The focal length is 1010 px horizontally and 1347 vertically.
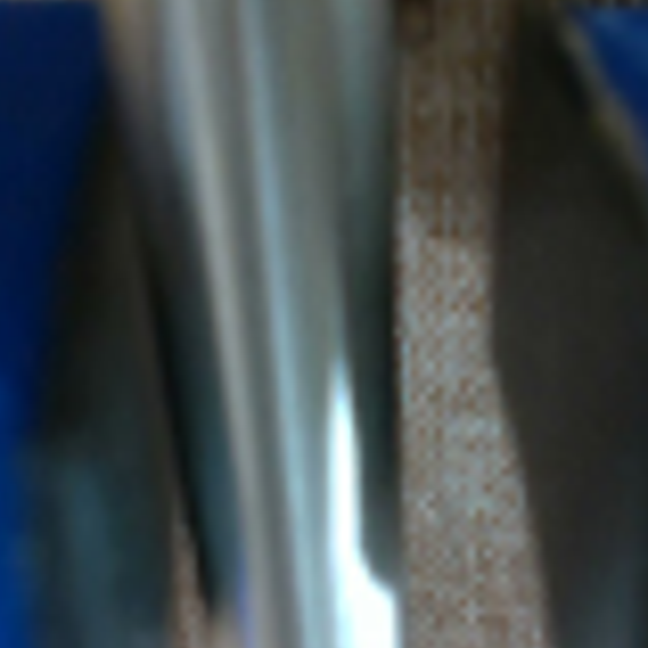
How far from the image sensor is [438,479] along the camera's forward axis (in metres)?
0.093

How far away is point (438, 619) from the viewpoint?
100mm

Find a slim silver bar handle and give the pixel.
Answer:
[266,455]

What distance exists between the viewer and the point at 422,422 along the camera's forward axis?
9.1cm

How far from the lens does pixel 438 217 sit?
84 mm

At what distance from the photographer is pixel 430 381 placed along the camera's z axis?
0.089m
